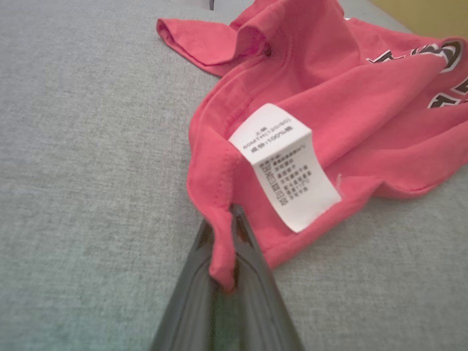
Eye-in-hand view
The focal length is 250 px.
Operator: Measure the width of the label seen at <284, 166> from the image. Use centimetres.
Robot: 2.6 cm
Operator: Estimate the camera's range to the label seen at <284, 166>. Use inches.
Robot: 3.8 in
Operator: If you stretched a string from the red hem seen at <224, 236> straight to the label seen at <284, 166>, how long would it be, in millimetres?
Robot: 38 mm
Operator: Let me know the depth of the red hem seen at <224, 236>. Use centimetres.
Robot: 8.0 cm
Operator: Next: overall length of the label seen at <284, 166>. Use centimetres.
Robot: 5.4 cm
